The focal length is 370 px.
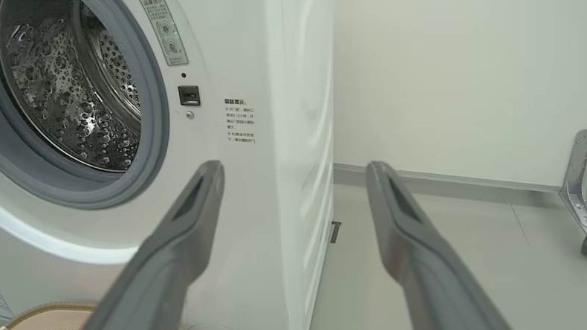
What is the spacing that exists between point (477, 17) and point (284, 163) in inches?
24.07

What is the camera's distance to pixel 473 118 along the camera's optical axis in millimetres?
857

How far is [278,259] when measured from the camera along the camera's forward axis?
428mm

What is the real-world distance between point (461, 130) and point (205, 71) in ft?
2.363

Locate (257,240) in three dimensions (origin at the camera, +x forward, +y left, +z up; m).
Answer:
(0.420, 0.042, -0.086)

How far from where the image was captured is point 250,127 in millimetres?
356

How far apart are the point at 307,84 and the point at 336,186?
0.623m

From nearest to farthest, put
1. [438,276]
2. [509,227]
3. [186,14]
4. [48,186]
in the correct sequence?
[438,276] → [186,14] → [48,186] → [509,227]

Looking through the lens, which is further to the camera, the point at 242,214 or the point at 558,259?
the point at 558,259

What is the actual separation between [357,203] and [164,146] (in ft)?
2.246

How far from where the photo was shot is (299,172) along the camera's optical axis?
460 mm

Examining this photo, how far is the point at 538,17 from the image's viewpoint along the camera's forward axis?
726 millimetres

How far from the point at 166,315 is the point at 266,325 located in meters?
0.459

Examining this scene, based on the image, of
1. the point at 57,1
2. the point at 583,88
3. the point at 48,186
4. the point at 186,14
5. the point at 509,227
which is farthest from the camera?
the point at 509,227

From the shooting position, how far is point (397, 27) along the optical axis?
801mm

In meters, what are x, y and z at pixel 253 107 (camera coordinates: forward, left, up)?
(0.346, 0.038, 0.056)

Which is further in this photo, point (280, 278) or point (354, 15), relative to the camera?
point (354, 15)

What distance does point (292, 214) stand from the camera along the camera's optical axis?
1.411 ft

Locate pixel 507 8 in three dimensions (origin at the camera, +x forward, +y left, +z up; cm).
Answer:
(73.3, -42.6, 31.3)

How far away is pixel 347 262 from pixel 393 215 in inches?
29.19

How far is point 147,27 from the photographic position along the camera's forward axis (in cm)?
35.1

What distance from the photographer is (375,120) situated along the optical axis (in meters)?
0.918

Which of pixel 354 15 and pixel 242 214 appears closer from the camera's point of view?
pixel 242 214
